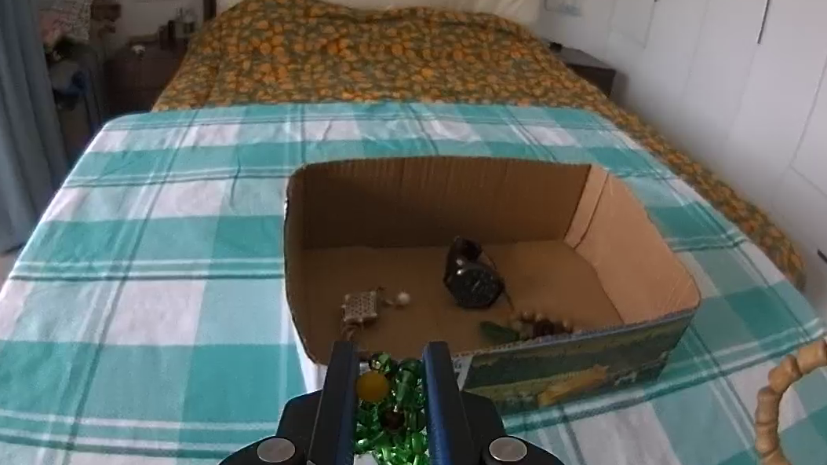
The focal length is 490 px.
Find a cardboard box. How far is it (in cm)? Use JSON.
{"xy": [643, 254], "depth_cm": 38.2}
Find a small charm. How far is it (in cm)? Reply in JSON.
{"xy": [361, 305], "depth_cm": 37.6}
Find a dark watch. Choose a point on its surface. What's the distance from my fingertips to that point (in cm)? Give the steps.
Where the fingertips would meet: pixel (385, 359), depth ≈ 13.1 cm
Dark watch: pixel (471, 282), depth ≈ 39.5 cm
Ahead = object depth − fingertip depth = 39.5 − 13.1 = 26.4 cm
Right of the fingertips ≈ 7.1 cm
Down from the fingertips ≈ 0.6 cm
Distance = √(ahead² + right² + down²) = √(26.4² + 7.1² + 0.6²) = 27.3 cm
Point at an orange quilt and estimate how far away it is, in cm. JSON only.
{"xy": [392, 51], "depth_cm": 201.3}
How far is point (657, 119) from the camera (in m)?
2.39
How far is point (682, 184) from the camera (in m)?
0.64
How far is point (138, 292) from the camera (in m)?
0.38
